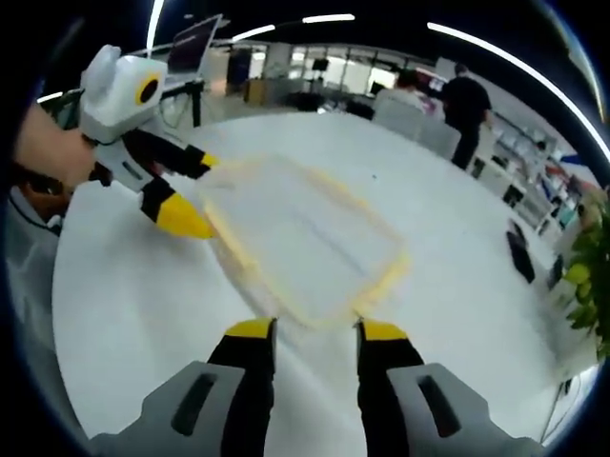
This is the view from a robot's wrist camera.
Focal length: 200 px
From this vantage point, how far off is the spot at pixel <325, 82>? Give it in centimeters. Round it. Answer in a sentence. Relative to the camera, the spot at pixel <325, 82> sits at a depth of 402 centimeters.
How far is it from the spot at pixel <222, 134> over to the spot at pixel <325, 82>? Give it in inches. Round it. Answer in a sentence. The spot at pixel <222, 134> and the spot at pixel <325, 82> sit about 196 inches from each other.
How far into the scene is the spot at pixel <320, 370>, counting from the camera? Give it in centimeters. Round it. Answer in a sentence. The camera sees the spot at pixel <320, 370> at a depth of 13 centimeters.
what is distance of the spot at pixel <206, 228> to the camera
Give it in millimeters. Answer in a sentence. Looking through the camera, the spot at pixel <206, 228> is about 145 millimeters away.
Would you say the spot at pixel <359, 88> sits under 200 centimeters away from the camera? nope
